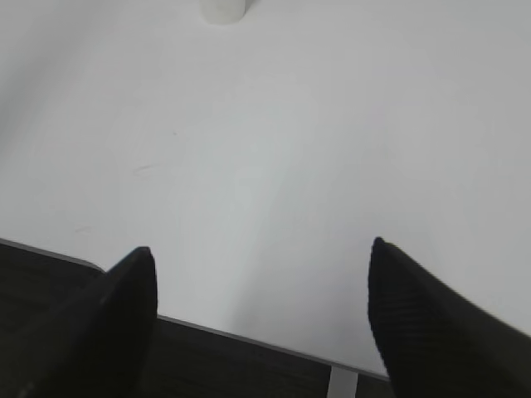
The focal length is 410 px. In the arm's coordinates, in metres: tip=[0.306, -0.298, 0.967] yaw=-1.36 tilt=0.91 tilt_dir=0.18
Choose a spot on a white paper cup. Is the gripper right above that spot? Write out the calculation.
White paper cup: pixel (235, 12)
Where the gripper would land: (249, 346)
Error right in the image ~ -0.016 m
Error up in the image ~ 0.368 m
Image right, in the arm's axes = (cos(yaw), sin(yaw)) = (cos(-1.36), sin(-1.36)) = (0.209, -0.978)
Image up, in the arm's axes = (-sin(yaw), cos(yaw)) = (0.978, 0.209)
Move = error right * image right + error up * image up = -0.016 * (0.209, -0.978) + 0.368 * (0.978, 0.209) = (0.357, 0.093) m
Goal = tip + move = (0.306, -0.298) + (0.357, 0.093) = (0.663, -0.205) m
Distance to move = sqrt(0.357**2 + 0.093**2) = 0.369 m
Lined up (within 0.02 m)? 0.369 >= 0.02, so no
